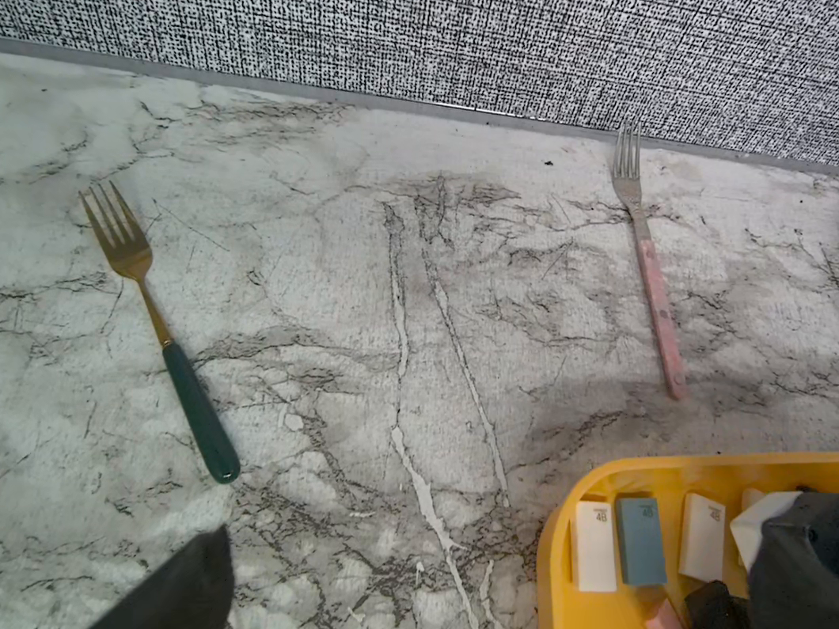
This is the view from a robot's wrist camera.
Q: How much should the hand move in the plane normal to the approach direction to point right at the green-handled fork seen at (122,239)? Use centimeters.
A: 22.4 centimeters to the left, 5.3 centimeters down
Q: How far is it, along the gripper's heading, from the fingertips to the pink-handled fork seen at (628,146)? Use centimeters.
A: About 38.4 centimeters
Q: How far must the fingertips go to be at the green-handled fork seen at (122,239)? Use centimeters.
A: About 33.2 centimeters
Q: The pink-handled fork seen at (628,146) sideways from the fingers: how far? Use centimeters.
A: 12.9 centimeters to the right
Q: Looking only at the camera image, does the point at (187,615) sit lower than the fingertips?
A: Yes
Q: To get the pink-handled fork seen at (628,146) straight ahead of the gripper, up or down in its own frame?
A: Down
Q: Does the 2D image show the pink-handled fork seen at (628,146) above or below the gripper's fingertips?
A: Above
